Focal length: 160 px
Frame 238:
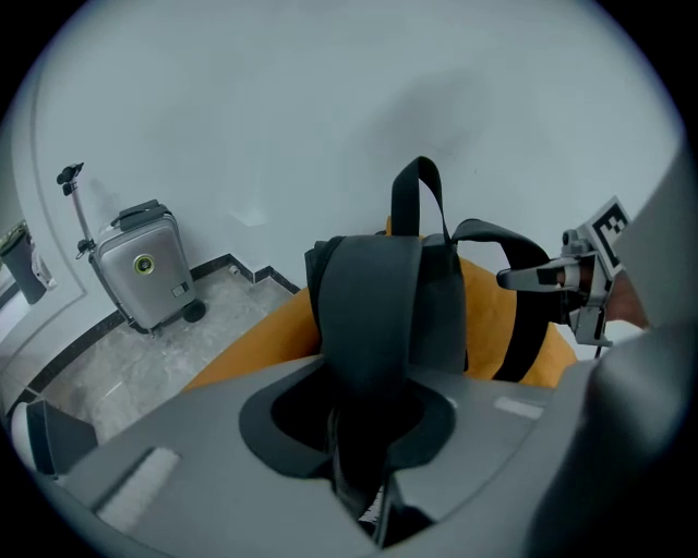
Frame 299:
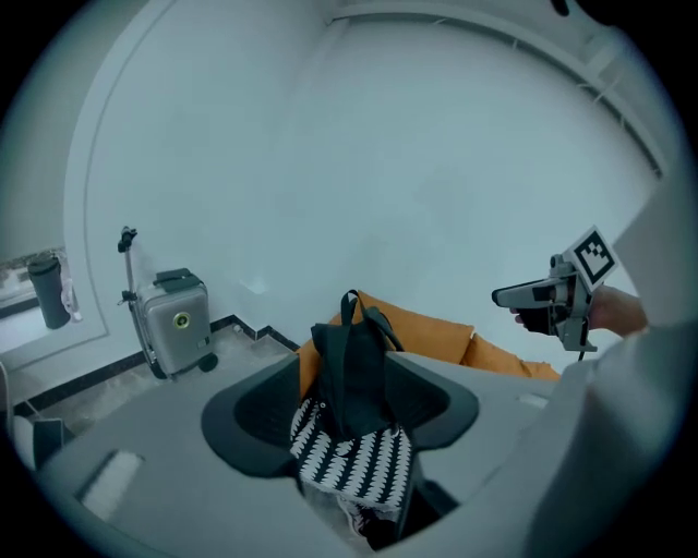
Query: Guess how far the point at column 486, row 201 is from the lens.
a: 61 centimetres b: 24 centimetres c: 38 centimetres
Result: a: 61 centimetres
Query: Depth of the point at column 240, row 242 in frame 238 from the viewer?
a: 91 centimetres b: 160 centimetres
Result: a: 91 centimetres
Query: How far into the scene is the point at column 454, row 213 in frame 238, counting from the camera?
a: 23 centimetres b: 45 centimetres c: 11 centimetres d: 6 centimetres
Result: b: 45 centimetres
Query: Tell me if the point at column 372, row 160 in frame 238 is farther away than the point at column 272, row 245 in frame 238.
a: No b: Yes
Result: a: No
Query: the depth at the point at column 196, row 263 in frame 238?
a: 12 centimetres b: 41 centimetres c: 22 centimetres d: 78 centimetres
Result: d: 78 centimetres
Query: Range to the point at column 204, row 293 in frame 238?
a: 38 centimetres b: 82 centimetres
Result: b: 82 centimetres
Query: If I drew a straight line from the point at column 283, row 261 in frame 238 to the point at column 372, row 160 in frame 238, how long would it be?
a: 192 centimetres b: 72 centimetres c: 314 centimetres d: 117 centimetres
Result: b: 72 centimetres
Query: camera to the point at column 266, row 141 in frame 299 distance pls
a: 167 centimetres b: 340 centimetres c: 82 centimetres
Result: c: 82 centimetres
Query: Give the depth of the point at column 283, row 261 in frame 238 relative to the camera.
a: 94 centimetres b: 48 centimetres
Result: a: 94 centimetres
